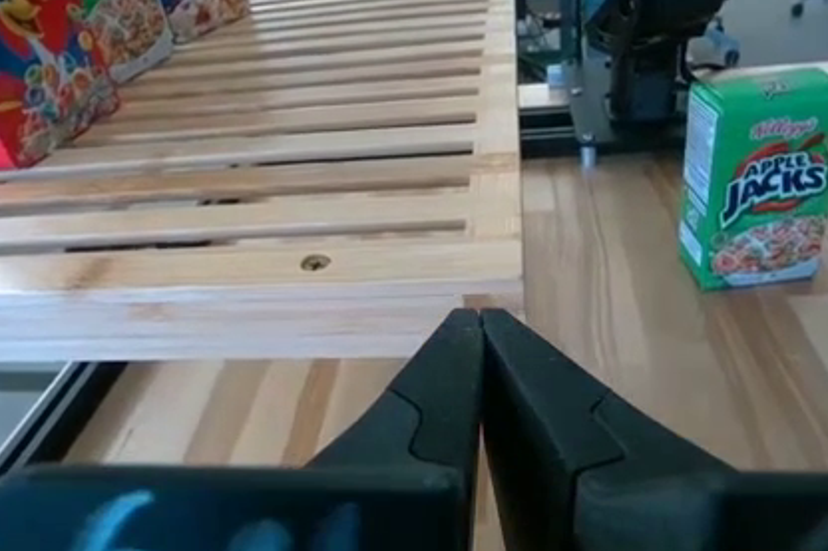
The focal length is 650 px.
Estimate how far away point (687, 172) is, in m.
0.395
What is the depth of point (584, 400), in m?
0.072
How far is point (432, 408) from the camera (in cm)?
6.9
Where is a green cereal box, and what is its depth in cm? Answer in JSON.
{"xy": [769, 122], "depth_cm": 34.5}
